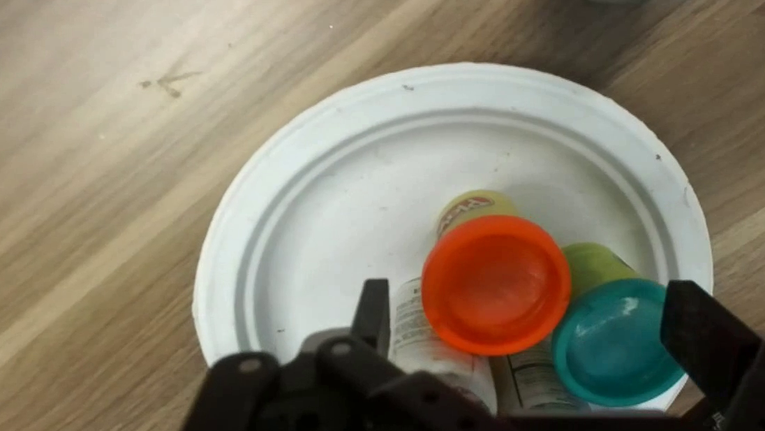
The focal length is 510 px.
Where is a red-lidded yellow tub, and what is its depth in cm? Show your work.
Position in the image: (496, 287)
Opposite edges: (429, 254), (567, 305)
Span in pixels = √((567 - 429)² + (305 - 254)²) = 147 px
True span ≈ 5.0 cm
Distance from the camera = focal length × true span / span in pixels = 510 × 5.0 / 147 = 17.3 cm
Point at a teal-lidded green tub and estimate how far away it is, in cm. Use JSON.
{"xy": [618, 342], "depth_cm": 18.2}
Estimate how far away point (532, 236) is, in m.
0.163
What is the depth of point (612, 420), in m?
0.095
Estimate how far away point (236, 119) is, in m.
0.205
